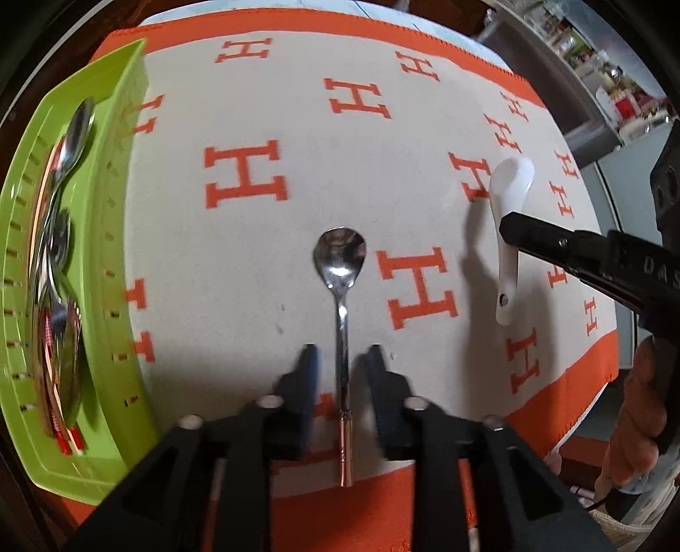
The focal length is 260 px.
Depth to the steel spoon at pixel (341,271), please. About 14.0 cm
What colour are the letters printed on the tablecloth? Orange
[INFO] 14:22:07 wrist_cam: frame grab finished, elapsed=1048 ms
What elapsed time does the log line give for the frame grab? The log line gives an elapsed time of 1048 ms.
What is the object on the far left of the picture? A plastic basket holding cutlery
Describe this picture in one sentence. A robot gripper points at a table covered with a patterned cloth, where a metal spoon lies beside a basket of cutlery while another gripper holds a second spoon.
